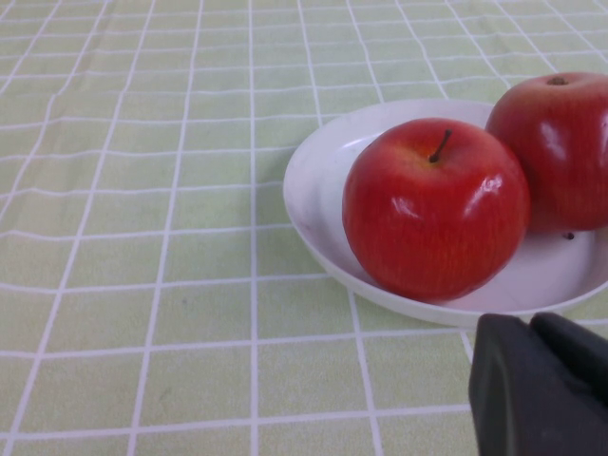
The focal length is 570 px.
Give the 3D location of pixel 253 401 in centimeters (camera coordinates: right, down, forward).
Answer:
(-2.0, 7.1, 24.5)

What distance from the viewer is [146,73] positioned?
47.6 centimetres

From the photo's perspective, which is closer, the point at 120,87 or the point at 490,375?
the point at 490,375

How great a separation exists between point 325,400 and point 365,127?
0.656 ft

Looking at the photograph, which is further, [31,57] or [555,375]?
[31,57]

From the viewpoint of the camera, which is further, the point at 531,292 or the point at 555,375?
the point at 531,292

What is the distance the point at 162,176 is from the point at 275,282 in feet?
0.398

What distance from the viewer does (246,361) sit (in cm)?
26.1

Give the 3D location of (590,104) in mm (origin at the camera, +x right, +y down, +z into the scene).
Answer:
(132, -60, 263)

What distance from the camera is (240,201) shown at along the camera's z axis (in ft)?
1.139

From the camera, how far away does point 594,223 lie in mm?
280

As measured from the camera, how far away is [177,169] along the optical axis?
373mm

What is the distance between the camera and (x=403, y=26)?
0.535 m

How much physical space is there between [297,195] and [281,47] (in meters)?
0.231

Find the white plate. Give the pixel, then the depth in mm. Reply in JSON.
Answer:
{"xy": [323, 172], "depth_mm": 356}

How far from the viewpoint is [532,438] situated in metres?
0.066

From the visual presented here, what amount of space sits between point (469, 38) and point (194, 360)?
1.296 ft

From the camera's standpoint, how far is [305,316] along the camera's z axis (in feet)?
0.914
